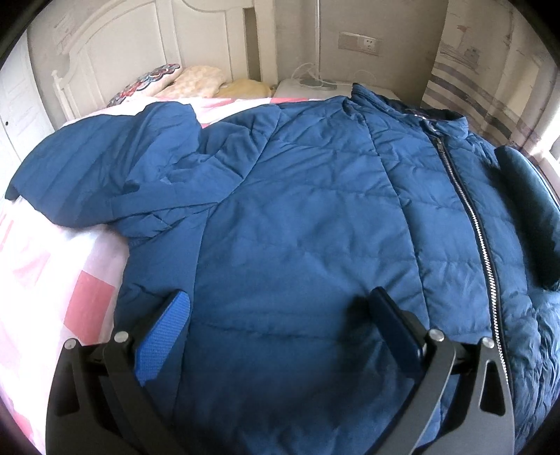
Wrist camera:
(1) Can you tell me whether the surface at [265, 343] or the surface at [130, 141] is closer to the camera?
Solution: The surface at [265, 343].
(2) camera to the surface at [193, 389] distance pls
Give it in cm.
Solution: 7.6 centimeters.
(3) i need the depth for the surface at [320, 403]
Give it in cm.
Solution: 7.3 centimeters.
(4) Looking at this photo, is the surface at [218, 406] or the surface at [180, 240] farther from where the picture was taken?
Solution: The surface at [180, 240].
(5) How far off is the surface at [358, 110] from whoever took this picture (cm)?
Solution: 21.0 centimeters.
